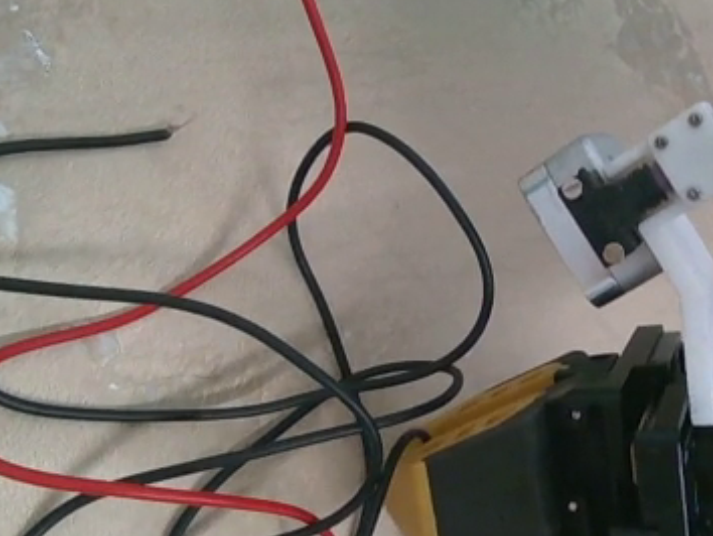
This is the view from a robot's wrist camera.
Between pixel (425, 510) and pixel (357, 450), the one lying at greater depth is pixel (357, 450).
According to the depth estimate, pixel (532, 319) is 32.7 cm from the camera.
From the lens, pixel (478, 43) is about 33.9 cm away.
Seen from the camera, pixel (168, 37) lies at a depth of 24.6 cm.
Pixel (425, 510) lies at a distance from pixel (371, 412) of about 5.5 cm.
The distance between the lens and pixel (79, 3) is 23.1 cm.
